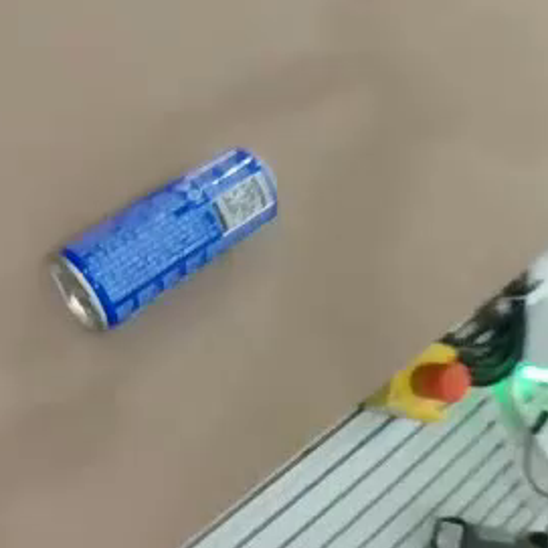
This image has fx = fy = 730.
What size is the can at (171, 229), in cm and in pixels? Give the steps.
True size ≈ 14.1 cm
Endpoints: (65, 303), (264, 165)
Size in the image = √((264 − 65)² + (303 − 165)²) = 242 px
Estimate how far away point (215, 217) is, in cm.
40.0
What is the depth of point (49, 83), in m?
0.381
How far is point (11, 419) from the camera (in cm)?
38.5
